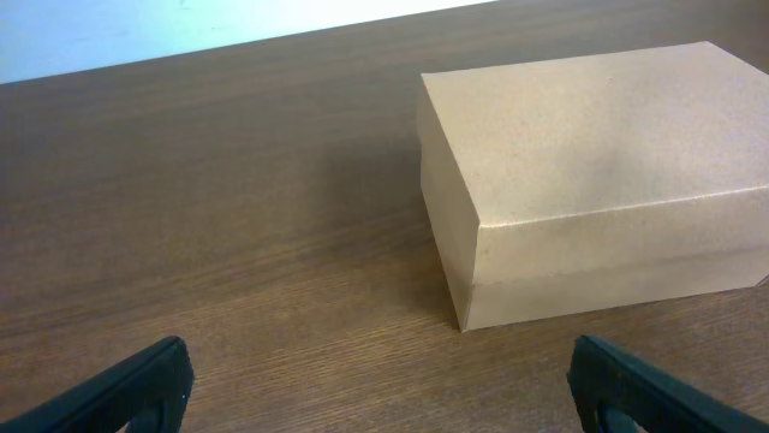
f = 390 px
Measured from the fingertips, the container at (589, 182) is 0.131 m away.
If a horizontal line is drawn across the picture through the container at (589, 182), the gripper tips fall below it.
